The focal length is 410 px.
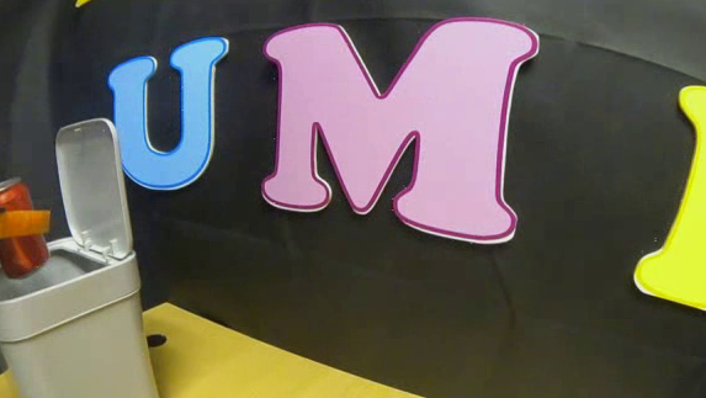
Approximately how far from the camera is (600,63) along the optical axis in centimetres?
35.3

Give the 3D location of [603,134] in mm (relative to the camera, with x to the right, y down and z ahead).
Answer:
(261, -97, 363)

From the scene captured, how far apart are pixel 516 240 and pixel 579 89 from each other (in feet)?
0.701

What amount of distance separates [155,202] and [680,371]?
0.918 metres

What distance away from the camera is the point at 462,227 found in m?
0.450

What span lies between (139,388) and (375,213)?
1.326ft

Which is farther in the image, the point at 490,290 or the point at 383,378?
the point at 383,378

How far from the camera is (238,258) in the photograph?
646mm

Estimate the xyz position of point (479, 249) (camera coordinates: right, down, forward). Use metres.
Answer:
(0.150, 0.063, 0.448)

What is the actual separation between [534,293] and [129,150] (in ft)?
2.449

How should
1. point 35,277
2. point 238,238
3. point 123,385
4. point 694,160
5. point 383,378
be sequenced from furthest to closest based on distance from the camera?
point 238,238 > point 383,378 > point 35,277 > point 123,385 > point 694,160

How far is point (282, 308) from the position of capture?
0.634m

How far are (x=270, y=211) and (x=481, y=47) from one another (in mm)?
385

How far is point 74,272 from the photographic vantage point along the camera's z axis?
0.481 metres

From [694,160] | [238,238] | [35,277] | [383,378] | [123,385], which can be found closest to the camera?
[694,160]

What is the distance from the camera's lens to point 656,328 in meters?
0.353

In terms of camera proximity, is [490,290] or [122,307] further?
[490,290]

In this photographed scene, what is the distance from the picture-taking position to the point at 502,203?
424 millimetres

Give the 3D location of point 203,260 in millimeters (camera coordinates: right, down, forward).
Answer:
(-276, 117, 690)

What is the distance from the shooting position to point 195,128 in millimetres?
617

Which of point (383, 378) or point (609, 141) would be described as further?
point (383, 378)

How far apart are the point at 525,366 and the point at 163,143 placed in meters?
0.713

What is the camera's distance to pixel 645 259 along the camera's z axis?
1.164 feet
